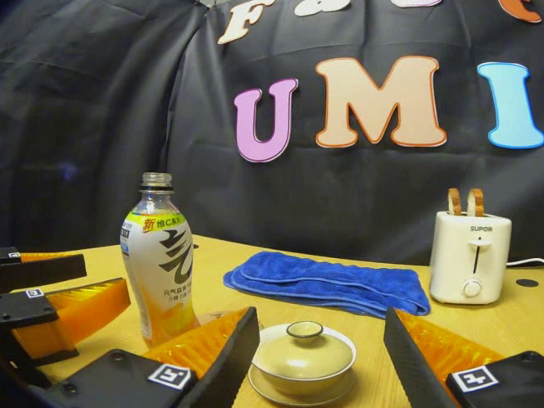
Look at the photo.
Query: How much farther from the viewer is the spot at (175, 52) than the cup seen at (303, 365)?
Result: The difference in camera distance, the spot at (175, 52) minus the cup seen at (303, 365), is 97.5 centimetres.
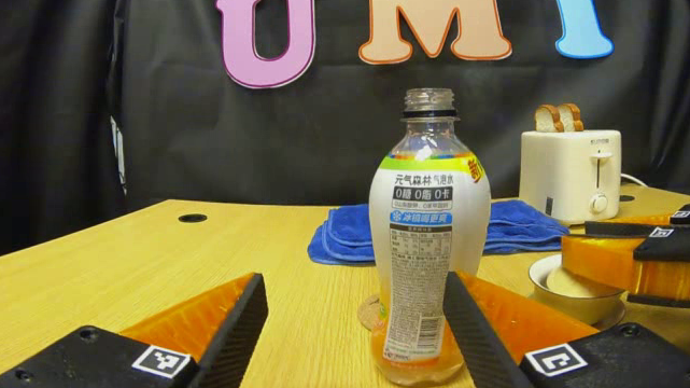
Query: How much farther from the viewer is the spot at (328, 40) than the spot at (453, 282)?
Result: The difference in camera distance, the spot at (328, 40) minus the spot at (453, 282), is 55.3 centimetres.
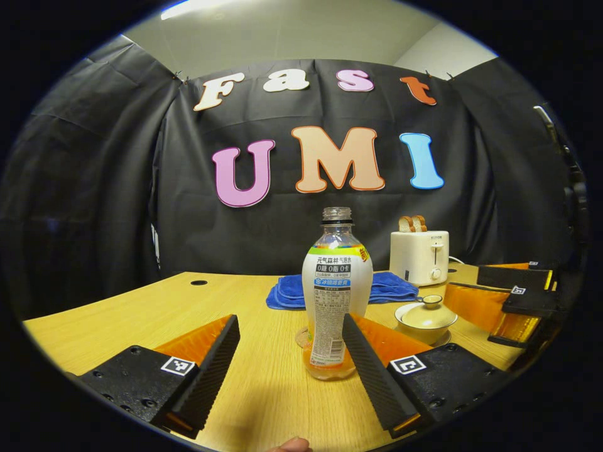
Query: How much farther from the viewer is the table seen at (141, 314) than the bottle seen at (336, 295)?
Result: The difference in camera distance, the table seen at (141, 314) minus the bottle seen at (336, 295), is 12.4 centimetres.
